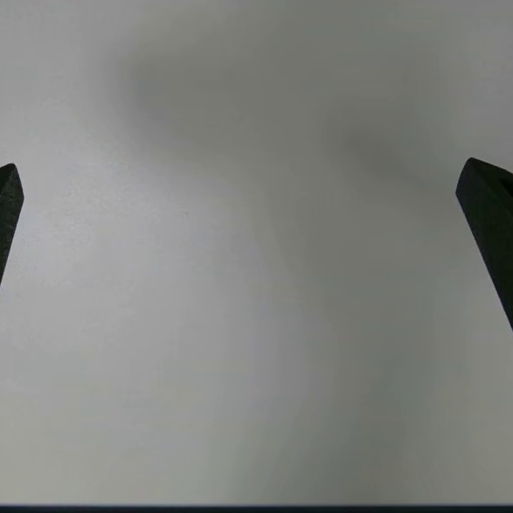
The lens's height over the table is ten inches.
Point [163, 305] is zero inches above the table.
